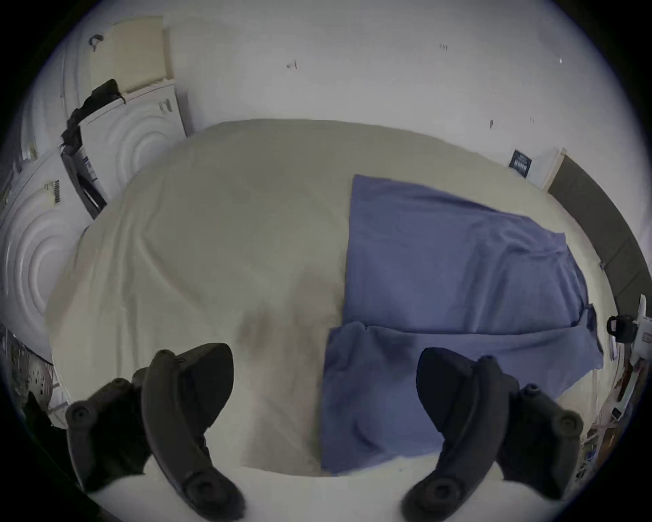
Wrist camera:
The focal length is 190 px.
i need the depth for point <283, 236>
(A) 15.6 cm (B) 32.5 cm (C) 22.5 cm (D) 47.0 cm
C
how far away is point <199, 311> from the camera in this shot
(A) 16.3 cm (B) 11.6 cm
A
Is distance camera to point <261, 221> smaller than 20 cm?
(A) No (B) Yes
A
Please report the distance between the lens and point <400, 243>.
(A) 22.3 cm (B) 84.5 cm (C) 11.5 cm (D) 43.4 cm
A
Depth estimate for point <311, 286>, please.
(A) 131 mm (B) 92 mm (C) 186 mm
C
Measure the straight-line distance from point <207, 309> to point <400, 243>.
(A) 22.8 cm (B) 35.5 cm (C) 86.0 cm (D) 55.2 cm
A
